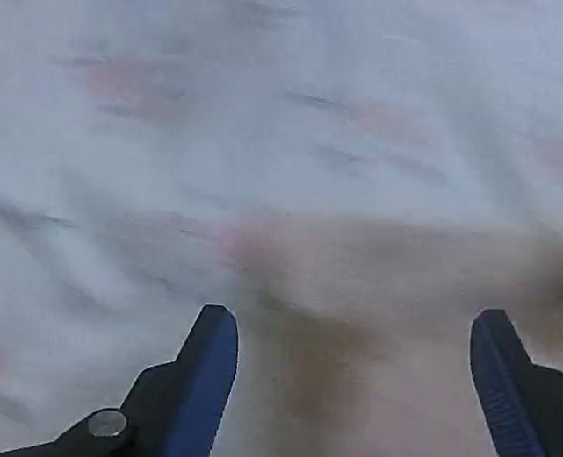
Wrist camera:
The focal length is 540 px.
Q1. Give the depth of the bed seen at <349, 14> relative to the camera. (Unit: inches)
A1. The camera is 8 in from the bed seen at <349, 14>.

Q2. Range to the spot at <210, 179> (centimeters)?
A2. 19 cm.

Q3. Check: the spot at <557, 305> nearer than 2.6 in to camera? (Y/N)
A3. N

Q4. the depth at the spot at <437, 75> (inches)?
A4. Roughly 8 in.

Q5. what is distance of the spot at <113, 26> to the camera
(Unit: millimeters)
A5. The depth is 207 mm.

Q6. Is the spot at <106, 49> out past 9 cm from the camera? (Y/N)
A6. Y

